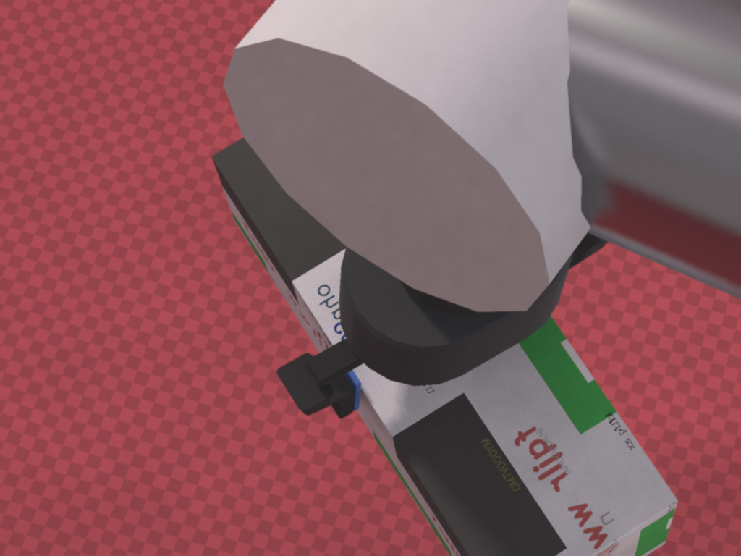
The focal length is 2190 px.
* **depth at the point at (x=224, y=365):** 1.83 m
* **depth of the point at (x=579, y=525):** 0.74 m
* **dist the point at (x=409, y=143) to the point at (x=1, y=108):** 1.45 m
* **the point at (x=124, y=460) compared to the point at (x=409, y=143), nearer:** the point at (x=409, y=143)
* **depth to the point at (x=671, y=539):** 1.76 m
